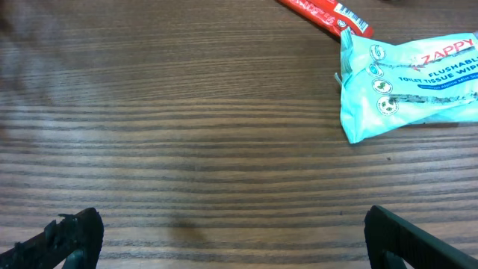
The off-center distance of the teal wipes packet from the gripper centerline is 0.125 meters to the right.
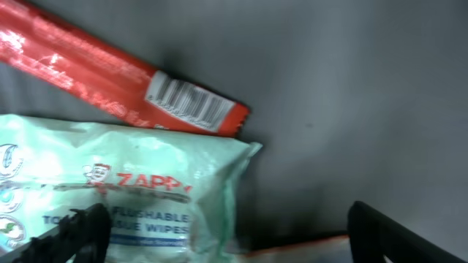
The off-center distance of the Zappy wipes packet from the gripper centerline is 0.027 meters to the left.
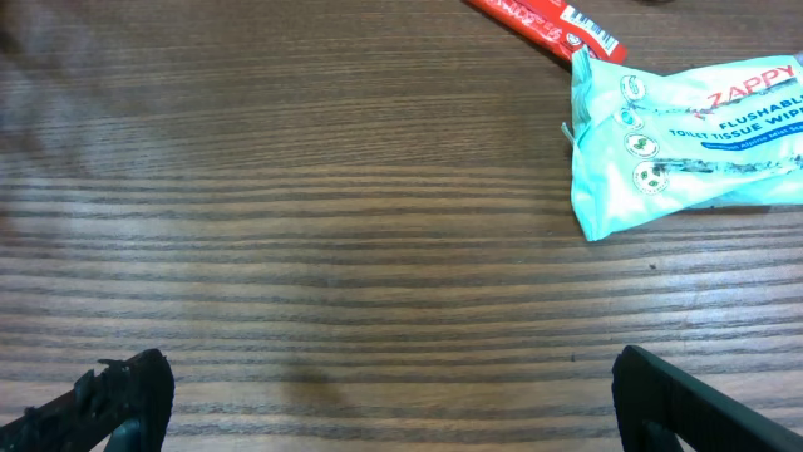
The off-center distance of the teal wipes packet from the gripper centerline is 0.123 meters to the right.
